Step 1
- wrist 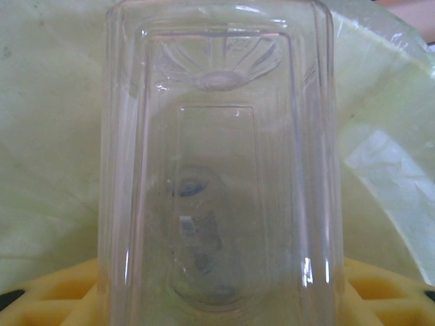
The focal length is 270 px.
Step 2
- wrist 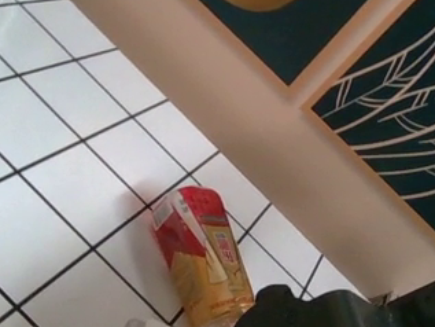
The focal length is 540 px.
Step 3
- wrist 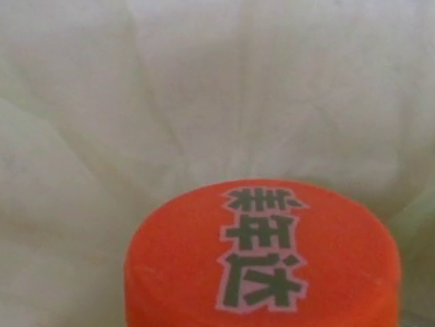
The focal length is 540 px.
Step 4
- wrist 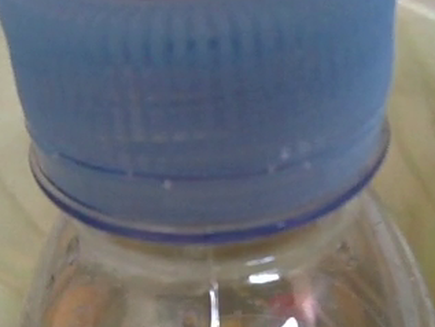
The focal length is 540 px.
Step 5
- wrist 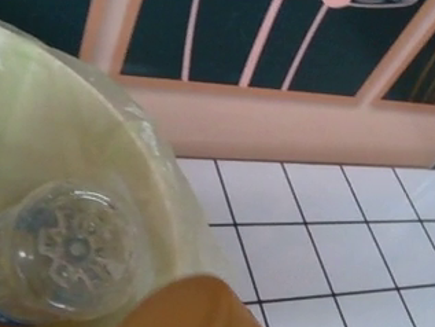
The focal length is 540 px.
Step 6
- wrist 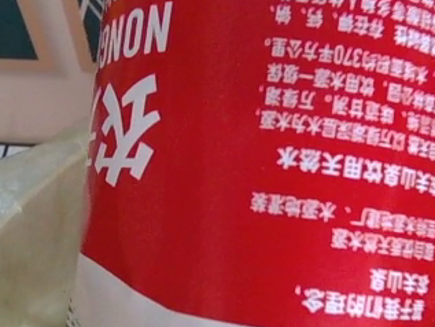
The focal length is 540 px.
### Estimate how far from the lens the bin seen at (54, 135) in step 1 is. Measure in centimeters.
15.2

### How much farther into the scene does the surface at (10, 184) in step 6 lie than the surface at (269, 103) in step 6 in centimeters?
9.8

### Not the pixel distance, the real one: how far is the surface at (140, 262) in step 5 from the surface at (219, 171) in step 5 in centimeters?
45.3

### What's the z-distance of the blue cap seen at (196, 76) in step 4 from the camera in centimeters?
6.4

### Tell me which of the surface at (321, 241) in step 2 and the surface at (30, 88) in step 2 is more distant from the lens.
surface at (321, 241) in step 2

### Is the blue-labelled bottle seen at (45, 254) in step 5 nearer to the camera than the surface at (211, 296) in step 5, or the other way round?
surface at (211, 296) in step 5

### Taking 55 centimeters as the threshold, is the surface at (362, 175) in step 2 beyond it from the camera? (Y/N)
Y

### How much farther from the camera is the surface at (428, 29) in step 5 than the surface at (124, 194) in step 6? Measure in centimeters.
57.2

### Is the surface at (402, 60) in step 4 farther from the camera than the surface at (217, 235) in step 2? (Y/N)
N

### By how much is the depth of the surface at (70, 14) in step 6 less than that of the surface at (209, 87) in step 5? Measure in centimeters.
22.5

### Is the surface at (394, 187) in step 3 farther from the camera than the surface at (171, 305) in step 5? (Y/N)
Y

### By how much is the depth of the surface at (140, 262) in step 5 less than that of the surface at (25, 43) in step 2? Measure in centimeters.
41.0

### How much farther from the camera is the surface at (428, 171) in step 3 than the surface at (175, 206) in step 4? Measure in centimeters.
12.3

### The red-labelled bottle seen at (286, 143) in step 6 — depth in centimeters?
5.6

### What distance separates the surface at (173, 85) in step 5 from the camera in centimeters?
59.3

